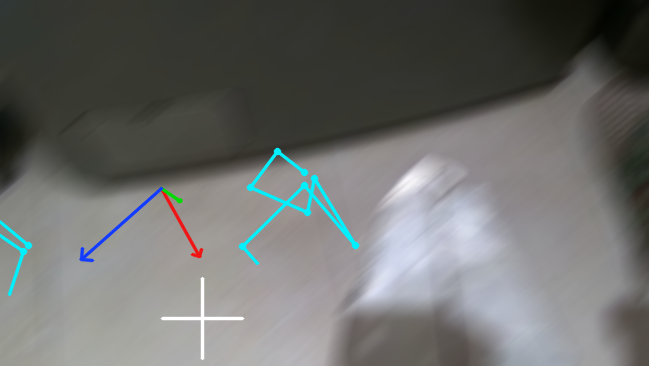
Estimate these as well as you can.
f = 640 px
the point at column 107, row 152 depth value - 709 millimetres.
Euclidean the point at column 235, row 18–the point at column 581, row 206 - 464 millimetres.
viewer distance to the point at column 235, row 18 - 573 millimetres.
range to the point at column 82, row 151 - 700 millimetres.
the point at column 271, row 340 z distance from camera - 692 millimetres.
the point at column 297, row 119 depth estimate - 728 millimetres.
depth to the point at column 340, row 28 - 613 millimetres.
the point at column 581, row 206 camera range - 755 millimetres.
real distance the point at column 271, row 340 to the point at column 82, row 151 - 284 millimetres.
